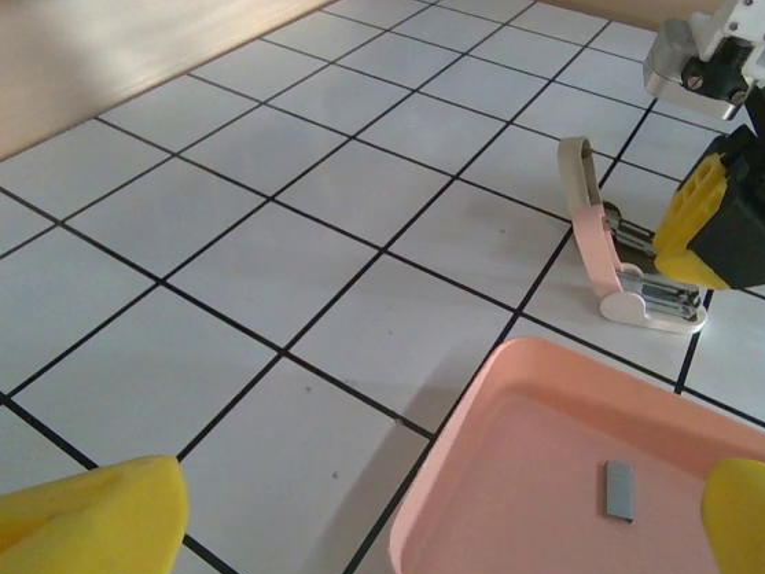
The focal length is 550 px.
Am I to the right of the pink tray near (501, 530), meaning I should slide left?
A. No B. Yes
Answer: A.
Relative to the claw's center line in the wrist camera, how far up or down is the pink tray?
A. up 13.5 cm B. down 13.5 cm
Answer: B.
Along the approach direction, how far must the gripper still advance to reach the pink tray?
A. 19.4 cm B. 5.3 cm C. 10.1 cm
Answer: C.
